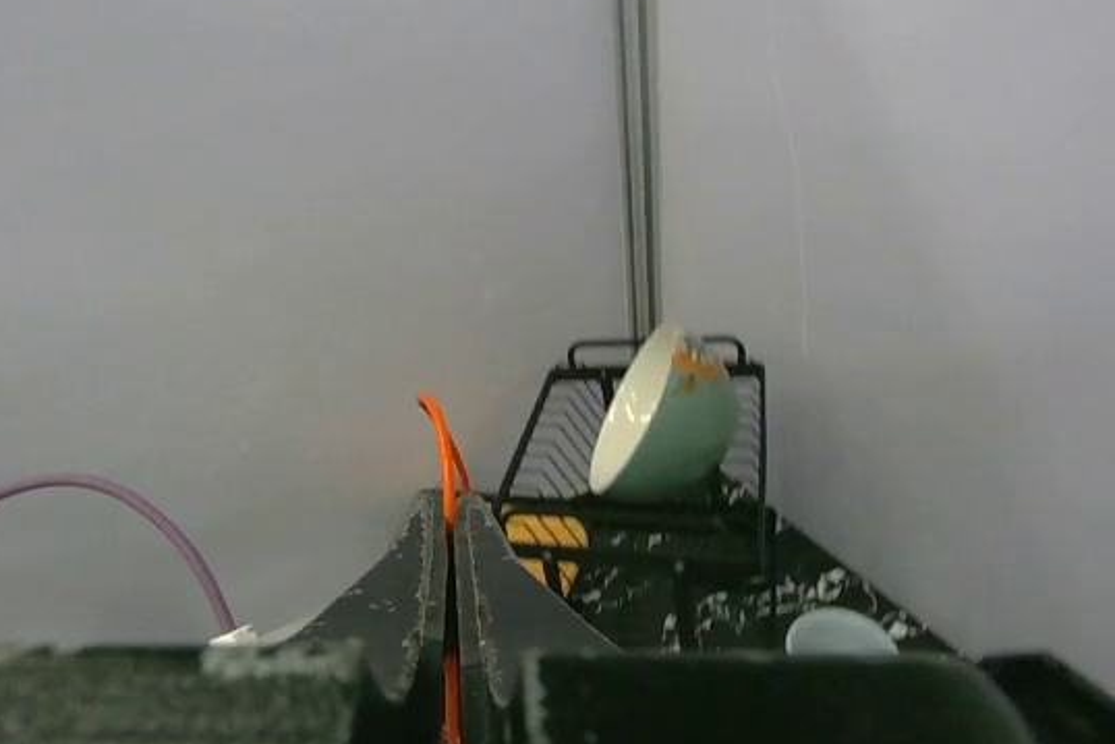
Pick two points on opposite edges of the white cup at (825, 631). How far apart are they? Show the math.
True span ≈ 8.0 cm
Edges: (788, 631), (883, 631)
Span in the image = 883 − 788 = 95 px
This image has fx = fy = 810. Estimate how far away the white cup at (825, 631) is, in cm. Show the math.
Depth = focal length × true span ÷ span in the image = 810 × 8.0 ÷ 95 = 68.2 cm
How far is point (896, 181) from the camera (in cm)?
61.3
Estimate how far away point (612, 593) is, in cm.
87.7
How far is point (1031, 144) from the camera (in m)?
0.514
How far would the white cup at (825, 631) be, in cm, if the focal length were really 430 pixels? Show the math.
Depth = focal length × true span ÷ span in the image = 430 × 8.0 ÷ 95 = 36.2 cm
